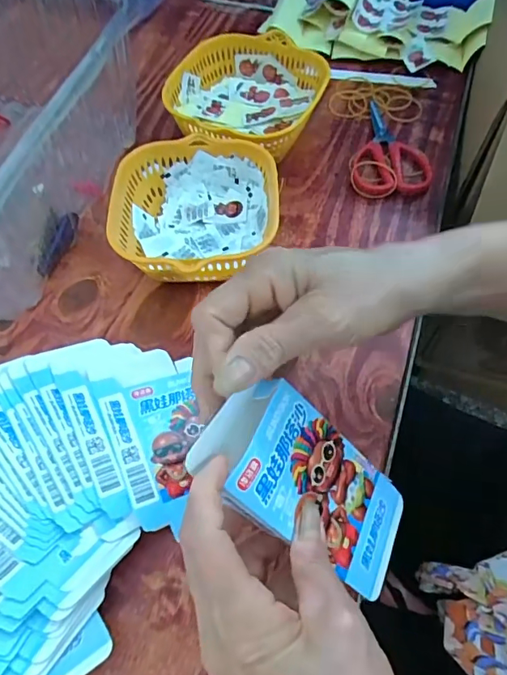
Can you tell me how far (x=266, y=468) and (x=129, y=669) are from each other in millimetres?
169

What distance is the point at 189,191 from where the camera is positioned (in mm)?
455

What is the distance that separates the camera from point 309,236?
45.1 centimetres

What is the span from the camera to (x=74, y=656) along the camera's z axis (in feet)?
0.903

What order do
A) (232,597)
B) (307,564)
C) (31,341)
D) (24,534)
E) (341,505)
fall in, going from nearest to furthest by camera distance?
(232,597)
(307,564)
(341,505)
(24,534)
(31,341)

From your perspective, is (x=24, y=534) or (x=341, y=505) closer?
(x=341, y=505)

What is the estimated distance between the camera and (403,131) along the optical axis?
1.707 feet

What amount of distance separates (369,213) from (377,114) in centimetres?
15.0

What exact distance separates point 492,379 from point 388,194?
408 millimetres

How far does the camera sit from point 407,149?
1.661ft

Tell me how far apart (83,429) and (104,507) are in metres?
0.057

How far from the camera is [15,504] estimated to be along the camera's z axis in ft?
1.001

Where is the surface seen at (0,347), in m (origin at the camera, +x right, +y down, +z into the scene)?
(-0.212, 0.008, 0.404)

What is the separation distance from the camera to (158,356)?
389mm

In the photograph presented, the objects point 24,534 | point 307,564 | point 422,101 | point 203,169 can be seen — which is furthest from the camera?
point 422,101

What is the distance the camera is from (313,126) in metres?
0.533

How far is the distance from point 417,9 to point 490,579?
0.609m

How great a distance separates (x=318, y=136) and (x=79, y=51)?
0.263 m

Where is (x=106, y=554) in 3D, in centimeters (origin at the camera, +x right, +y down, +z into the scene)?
(-9.2, 13.6, 30.1)

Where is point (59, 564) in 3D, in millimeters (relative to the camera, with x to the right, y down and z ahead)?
(-117, 137, 291)

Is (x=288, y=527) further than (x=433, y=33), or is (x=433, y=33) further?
(x=433, y=33)

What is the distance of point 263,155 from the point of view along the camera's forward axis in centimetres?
42.0

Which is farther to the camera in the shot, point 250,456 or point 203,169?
point 203,169
